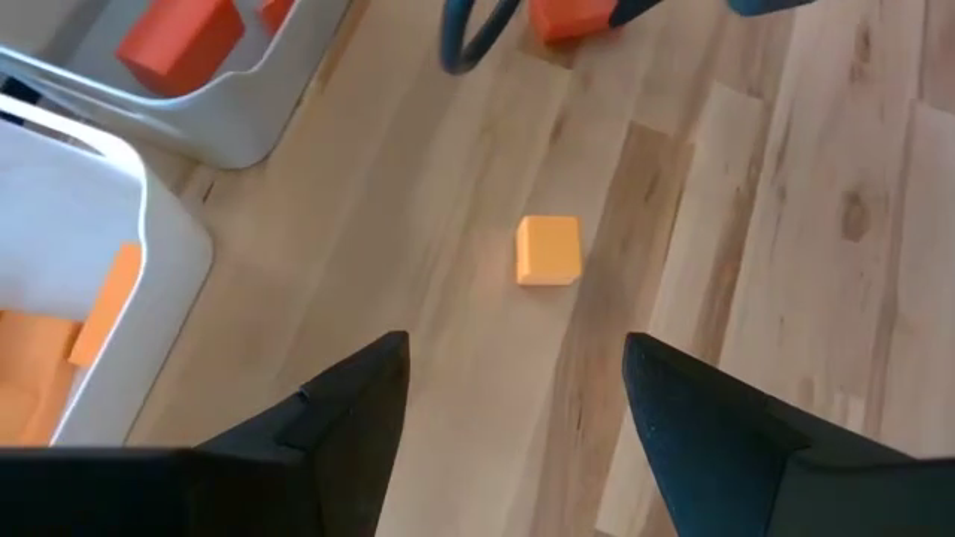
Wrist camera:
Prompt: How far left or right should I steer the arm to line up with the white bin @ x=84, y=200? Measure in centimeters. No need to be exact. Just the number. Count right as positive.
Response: -22

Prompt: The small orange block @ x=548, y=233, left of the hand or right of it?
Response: right

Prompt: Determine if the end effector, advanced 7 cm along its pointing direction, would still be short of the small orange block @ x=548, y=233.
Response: Yes.

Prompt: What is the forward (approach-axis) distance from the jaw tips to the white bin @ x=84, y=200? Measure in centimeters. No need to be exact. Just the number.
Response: 15

